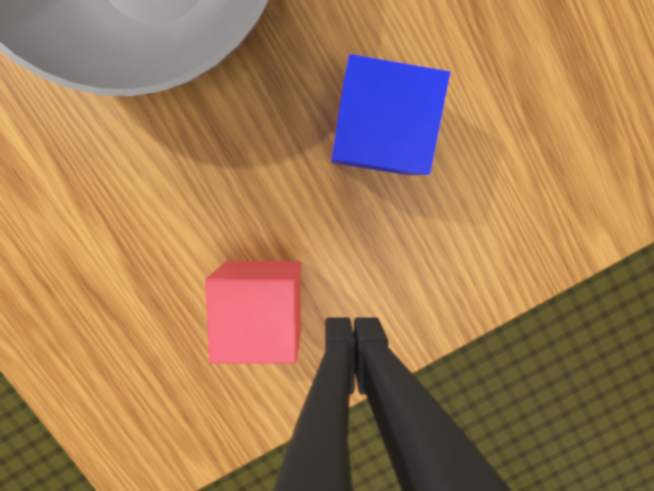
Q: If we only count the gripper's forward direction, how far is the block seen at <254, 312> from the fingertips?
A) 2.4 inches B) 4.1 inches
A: A) 2.4 inches
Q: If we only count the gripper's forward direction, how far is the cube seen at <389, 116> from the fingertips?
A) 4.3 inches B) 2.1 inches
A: B) 2.1 inches
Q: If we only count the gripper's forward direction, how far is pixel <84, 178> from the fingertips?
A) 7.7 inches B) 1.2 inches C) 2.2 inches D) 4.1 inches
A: D) 4.1 inches
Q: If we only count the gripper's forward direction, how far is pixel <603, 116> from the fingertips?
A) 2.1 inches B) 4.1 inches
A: B) 4.1 inches
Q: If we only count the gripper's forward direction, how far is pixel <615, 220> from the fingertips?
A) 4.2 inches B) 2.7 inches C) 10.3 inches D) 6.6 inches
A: A) 4.2 inches
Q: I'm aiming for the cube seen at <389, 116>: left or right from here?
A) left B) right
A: B) right
